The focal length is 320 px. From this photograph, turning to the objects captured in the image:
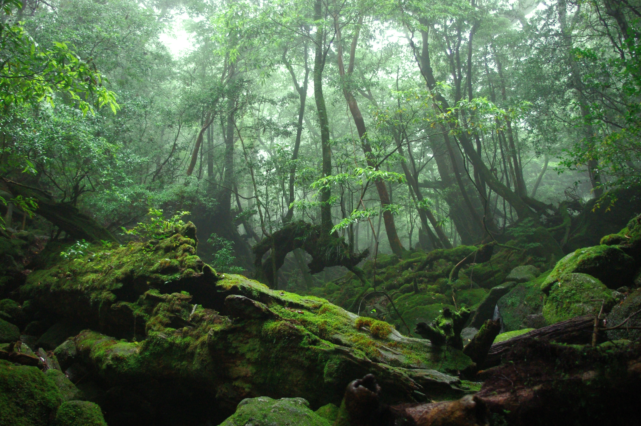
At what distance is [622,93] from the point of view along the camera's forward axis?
11.0 metres

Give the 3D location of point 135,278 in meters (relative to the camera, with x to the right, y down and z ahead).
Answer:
(-3.09, 1.09, 5.35)

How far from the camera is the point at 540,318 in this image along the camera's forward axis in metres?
5.63

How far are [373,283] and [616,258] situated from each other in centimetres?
540

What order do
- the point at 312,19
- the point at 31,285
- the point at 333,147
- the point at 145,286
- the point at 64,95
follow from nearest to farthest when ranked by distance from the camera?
the point at 145,286, the point at 31,285, the point at 312,19, the point at 64,95, the point at 333,147

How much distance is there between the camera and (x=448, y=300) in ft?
30.3

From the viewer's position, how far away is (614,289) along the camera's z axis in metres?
5.14

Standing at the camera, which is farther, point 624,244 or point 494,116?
point 494,116

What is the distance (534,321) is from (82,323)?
8.16 metres

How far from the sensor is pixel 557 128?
15.9 metres

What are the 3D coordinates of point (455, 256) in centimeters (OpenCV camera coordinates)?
(489, 160, 1163)

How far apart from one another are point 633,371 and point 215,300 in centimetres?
478

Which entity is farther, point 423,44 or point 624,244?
point 423,44

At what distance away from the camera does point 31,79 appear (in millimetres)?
4340

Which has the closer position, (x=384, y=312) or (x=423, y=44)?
(x=384, y=312)

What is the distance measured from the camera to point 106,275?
5.66 meters

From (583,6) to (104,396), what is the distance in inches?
751

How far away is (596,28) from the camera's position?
48.9ft

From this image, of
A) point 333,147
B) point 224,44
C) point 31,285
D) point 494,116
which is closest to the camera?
point 31,285

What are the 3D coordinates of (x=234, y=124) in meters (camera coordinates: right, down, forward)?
(-2.90, -2.97, 10.81)

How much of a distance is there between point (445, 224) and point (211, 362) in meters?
9.92

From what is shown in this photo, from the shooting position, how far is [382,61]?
62.2ft

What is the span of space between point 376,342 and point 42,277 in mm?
6834
